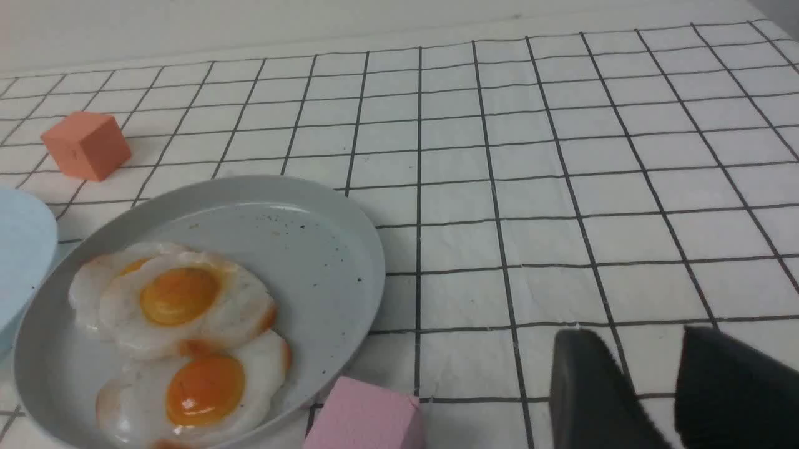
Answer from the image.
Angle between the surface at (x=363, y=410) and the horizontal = 3 deg
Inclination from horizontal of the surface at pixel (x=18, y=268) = 1 deg
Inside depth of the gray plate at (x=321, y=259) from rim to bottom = 1.6 centimeters
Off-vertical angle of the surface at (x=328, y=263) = 89 deg
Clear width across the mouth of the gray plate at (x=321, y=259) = 17.4 centimeters
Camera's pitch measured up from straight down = 48 deg
